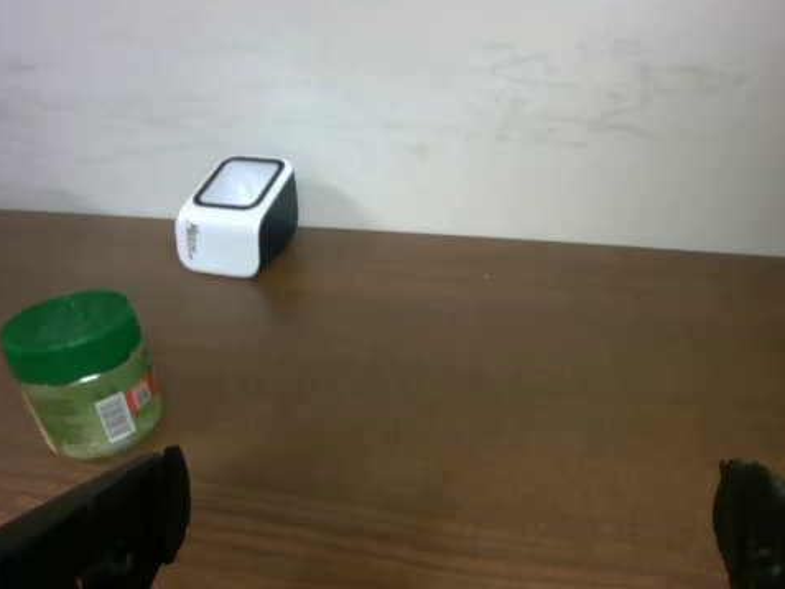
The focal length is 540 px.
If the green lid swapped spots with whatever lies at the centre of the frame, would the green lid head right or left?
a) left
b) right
b)
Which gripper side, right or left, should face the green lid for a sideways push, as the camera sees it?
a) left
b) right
a)
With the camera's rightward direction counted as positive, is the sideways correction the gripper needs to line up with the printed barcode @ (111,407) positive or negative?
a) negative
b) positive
a)
